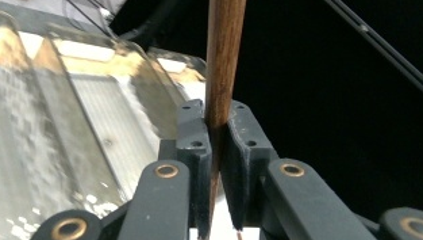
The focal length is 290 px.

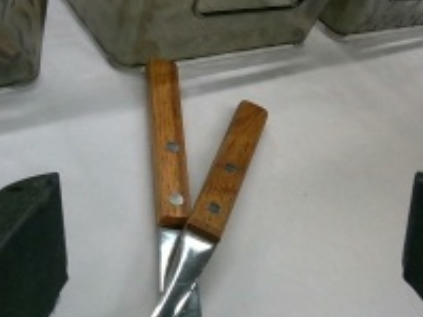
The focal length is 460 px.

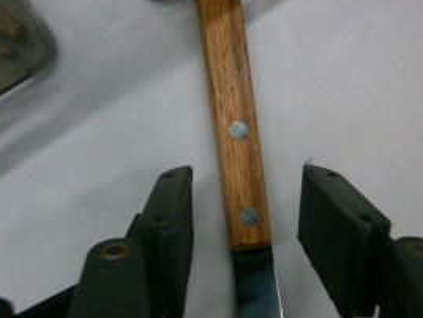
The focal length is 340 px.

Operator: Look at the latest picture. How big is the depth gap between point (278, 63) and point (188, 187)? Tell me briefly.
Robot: Around 38 mm, I think.
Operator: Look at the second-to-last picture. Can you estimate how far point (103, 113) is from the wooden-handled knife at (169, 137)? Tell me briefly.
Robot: Approximately 34 mm.
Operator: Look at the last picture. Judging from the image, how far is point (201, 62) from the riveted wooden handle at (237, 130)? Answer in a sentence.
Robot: The distance is about 33 mm.
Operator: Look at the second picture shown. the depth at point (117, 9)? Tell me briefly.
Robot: About 213 mm from the camera.
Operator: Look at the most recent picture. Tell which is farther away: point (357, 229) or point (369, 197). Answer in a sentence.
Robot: Point (369, 197) is the more distant one.
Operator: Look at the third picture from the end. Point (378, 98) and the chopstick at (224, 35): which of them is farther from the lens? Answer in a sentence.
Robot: That would be point (378, 98).
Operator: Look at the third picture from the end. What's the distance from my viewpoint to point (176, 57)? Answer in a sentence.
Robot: It's roughly 536 mm from the lens.
